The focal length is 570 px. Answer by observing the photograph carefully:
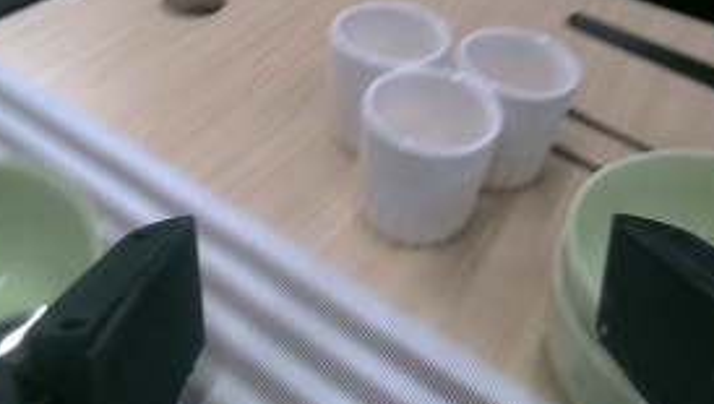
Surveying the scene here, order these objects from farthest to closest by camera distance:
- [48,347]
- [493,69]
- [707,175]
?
[493,69] > [707,175] > [48,347]

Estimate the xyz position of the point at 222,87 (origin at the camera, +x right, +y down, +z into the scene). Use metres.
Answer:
(-0.088, -0.075, 0.369)

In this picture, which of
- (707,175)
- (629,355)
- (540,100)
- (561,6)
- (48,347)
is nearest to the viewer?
(48,347)

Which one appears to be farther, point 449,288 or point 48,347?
point 449,288

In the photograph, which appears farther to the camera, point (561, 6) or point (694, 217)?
point (561, 6)

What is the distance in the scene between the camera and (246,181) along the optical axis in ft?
1.028

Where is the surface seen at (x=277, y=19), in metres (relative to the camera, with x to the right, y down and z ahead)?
(-0.061, -0.139, 0.433)

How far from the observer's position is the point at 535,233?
1.003 ft

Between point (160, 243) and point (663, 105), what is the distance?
40.5 cm

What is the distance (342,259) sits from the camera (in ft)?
0.927

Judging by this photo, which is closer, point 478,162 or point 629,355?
point 629,355

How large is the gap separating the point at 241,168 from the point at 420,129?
10.3cm

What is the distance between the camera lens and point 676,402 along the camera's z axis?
0.078 meters

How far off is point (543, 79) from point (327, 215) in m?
0.140

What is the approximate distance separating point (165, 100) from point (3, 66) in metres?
0.114

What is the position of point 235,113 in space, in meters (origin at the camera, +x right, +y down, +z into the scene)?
(-0.076, -0.055, 0.352)

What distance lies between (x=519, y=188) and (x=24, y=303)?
10.17 inches

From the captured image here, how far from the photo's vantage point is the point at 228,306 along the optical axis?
25.8 centimetres

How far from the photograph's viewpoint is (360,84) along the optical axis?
293mm

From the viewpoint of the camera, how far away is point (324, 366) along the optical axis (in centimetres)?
24.2

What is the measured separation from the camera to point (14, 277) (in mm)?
239

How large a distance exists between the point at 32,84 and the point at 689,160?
0.369 metres

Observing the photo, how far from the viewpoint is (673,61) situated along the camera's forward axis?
43.6 centimetres
